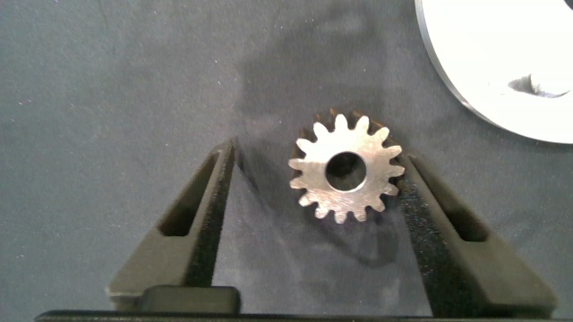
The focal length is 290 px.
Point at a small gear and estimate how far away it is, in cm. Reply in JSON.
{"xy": [346, 169], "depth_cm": 12.3}
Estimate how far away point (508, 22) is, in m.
0.108
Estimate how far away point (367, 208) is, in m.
0.137
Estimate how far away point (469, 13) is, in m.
0.108
